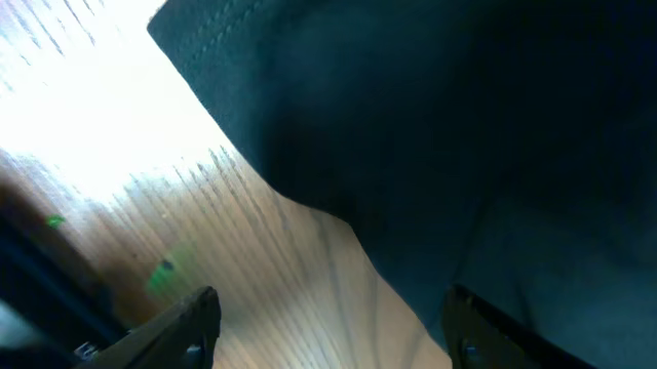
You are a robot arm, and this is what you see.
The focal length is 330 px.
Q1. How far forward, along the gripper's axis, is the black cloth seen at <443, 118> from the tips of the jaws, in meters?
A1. 0.044 meters

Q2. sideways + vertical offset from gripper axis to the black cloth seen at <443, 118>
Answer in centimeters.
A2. right by 4.0 centimeters and up by 4.2 centimeters

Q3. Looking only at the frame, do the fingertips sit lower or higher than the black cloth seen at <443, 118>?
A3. lower

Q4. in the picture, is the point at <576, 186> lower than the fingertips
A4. no

